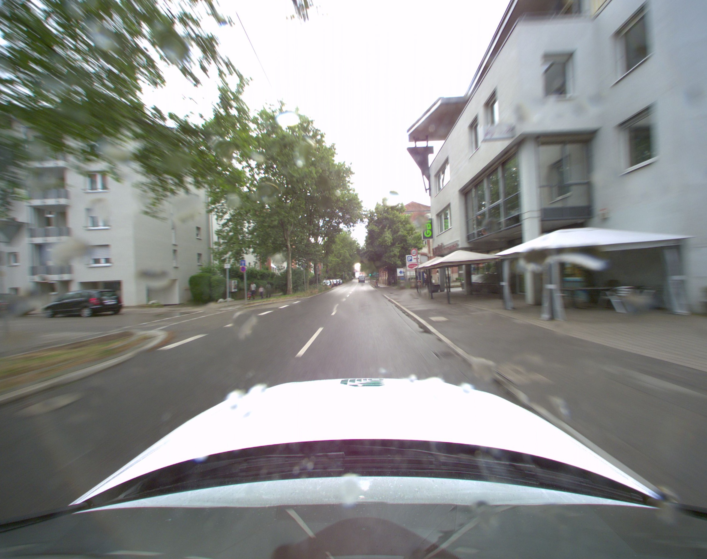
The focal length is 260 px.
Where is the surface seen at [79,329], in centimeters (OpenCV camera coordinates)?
(-1158, 210, 1097)

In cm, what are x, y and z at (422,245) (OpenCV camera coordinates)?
(915, -461, 3810)

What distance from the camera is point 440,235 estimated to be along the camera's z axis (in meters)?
20.9

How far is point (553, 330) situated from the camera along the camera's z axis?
6.51m

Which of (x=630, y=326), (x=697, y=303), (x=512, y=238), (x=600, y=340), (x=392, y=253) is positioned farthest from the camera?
(x=392, y=253)

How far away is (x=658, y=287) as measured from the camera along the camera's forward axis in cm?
826

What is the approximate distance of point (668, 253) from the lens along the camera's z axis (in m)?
7.65

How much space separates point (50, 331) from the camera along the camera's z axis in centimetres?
1007

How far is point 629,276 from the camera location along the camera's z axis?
9088 mm

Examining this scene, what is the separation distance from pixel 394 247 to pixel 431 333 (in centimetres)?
3204

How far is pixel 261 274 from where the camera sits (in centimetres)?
3544

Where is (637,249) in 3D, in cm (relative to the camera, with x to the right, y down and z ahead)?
(912, -91, 864)

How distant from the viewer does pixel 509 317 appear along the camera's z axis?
27.2 ft

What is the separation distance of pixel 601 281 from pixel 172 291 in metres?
29.0

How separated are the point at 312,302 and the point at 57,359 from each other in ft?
45.2

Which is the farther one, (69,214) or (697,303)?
(69,214)

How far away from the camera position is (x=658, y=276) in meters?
8.22

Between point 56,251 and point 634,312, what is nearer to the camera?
point 634,312

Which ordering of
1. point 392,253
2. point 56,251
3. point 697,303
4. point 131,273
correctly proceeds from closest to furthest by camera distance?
1. point 697,303
2. point 131,273
3. point 56,251
4. point 392,253

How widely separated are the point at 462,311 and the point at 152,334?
10.4 meters

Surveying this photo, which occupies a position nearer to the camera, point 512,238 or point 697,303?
point 697,303

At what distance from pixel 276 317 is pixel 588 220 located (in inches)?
520

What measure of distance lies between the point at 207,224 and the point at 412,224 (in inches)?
1047
